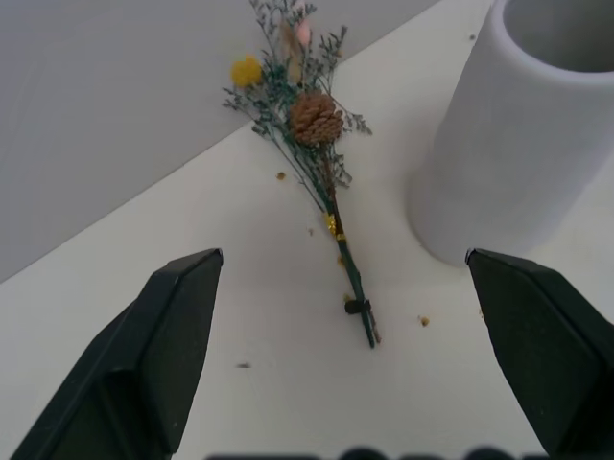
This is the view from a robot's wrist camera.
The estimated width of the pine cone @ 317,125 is 4 centimeters.
